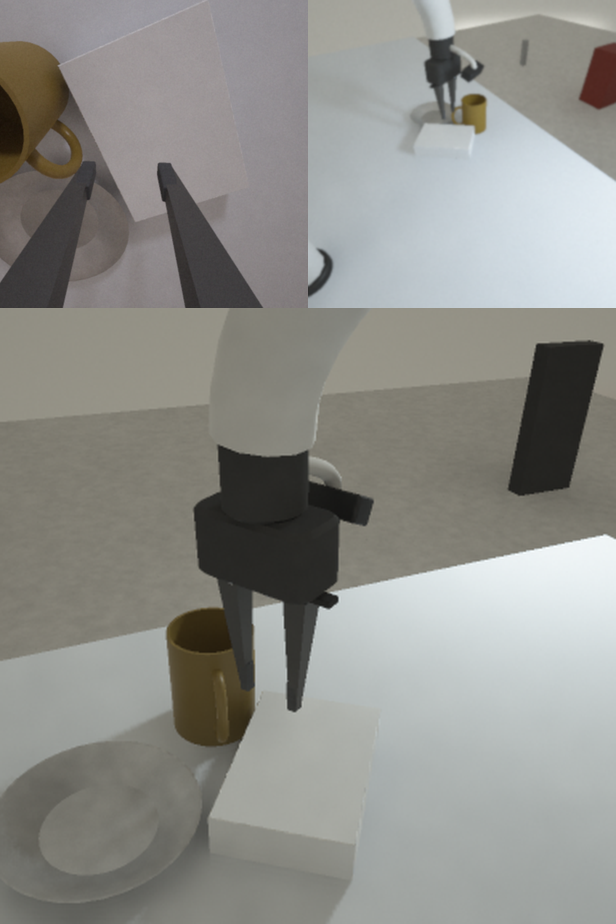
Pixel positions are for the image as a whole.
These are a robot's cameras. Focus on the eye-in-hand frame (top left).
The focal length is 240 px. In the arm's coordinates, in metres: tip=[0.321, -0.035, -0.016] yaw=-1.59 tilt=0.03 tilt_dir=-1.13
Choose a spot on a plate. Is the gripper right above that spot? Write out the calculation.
Plate: pixel (31, 205)
Going straight down, the gripper lands at: (125, 136)
Error right in the picture ≈ -0.110 m
Error up in the picture ≈ -0.105 m
Picture right, in the arm's axes = (cos(yaw), sin(yaw)) = (cos(-1.59), sin(-1.59)) = (-0.019, -1.000)
Picture up, in the arm's axes = (-sin(yaw), cos(yaw)) = (1.000, -0.019)
Move = error right · picture right + error up · picture up = -0.110 · (-0.019, -1.000) + (-0.105) · (1.000, -0.019) = (-0.103, 0.112) m
Target = tip + move = (0.321, -0.035) + (-0.103, 0.112) = (0.218, 0.077) m
Distance to move = √((-0.103)² + 0.112²) = 0.152 m
Lined up (within 0.02 m)? 0.152 ≥ 0.02, so no
